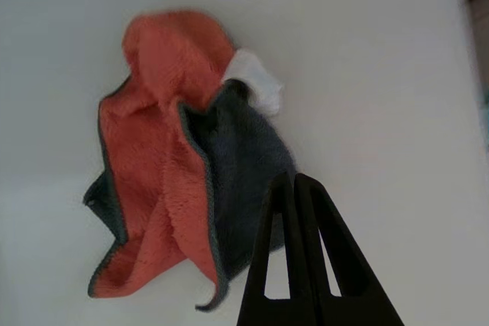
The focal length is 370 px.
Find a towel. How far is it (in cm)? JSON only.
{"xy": [170, 162], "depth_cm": 22.2}
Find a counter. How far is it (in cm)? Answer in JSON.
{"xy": [389, 162], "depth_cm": 26.1}
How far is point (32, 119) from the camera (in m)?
0.240
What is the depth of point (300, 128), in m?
0.255
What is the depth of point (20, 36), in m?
0.237
